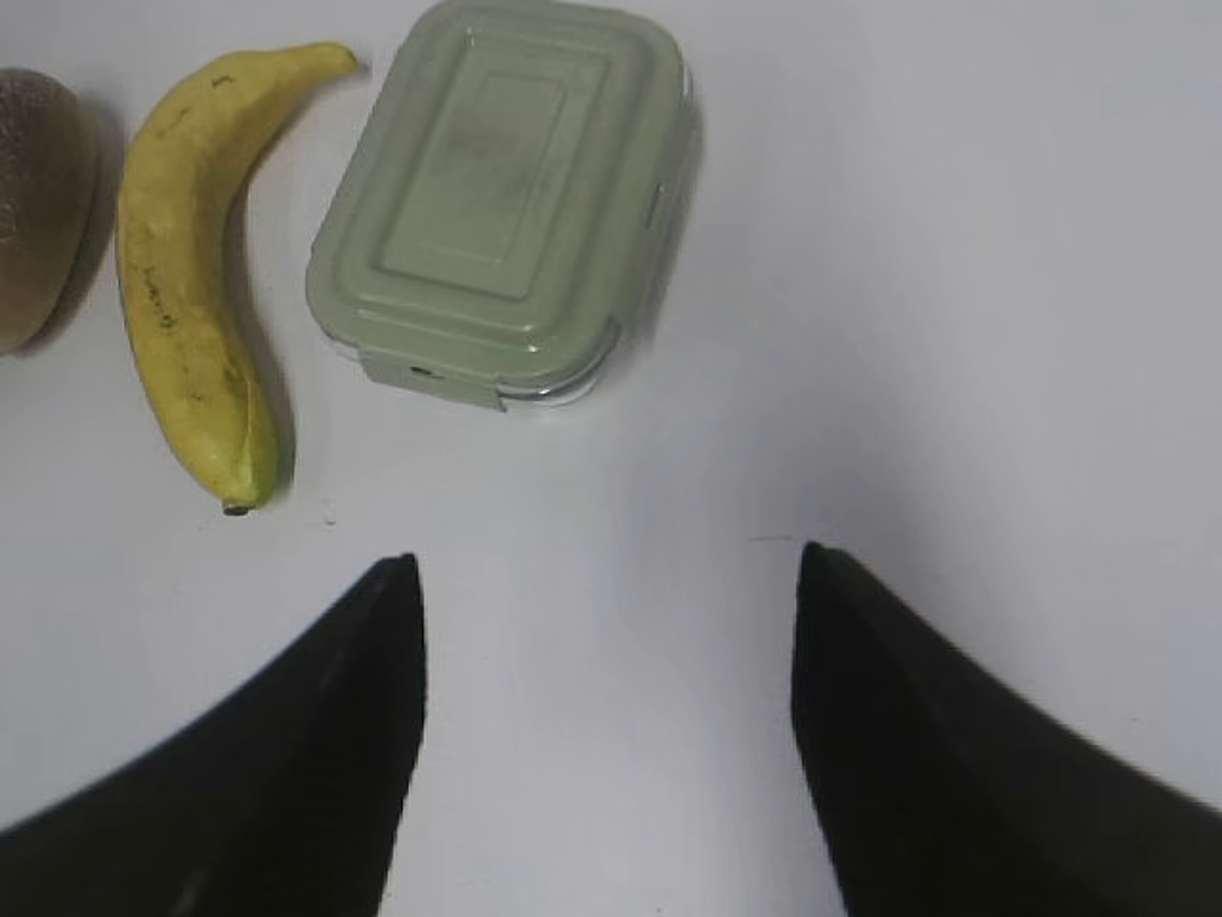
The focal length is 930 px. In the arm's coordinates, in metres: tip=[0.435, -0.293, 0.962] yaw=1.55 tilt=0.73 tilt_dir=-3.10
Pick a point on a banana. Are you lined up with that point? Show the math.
Banana: at (193, 153)
Going straight down, the gripper lands at: (630, 677)
Gap right in the image: about -0.158 m
Gap up in the image: about 0.191 m
Image right, in the arm's axes = (cos(yaw), sin(yaw)) = (cos(1.55), sin(1.55)) = (0.021, 1.000)
Image up, in the arm's axes = (-sin(yaw), cos(yaw)) = (-1.000, 0.021)
Move = gap right * image right + gap up * image up = -0.158 * (0.021, 1.000) + 0.191 * (-1.000, 0.021) = (-0.194, -0.154) m
Target = tip + move = (0.435, -0.293) + (-0.194, -0.154) = (0.241, -0.447) m
Length of the move = sqrt((-0.194)^2 + (-0.154)^2) = 0.248 m
Lined up (within 0.02 m)? 0.248 >= 0.02, so no
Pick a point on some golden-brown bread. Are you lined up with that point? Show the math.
Golden-brown bread: at (48, 148)
Going straight down, the gripper lands at: (630, 677)
Gap right in the image: about -0.211 m
Gap up in the image: about 0.193 m
Image right, in the arm's axes = (cos(yaw), sin(yaw)) = (cos(1.55), sin(1.55)) = (0.021, 1.000)
Image up, in the arm's axes = (-sin(yaw), cos(yaw)) = (-1.000, 0.021)
Move = gap right * image right + gap up * image up = -0.211 * (0.021, 1.000) + 0.193 * (-1.000, 0.021) = (-0.197, -0.207) m
Target = tip + move = (0.435, -0.293) + (-0.197, -0.207) = (0.238, -0.500) m
Length of the move = sqrt((-0.197)^2 + (-0.207)^2) = 0.286 m
Lined up (within 0.02 m)? 0.286 >= 0.02, so no
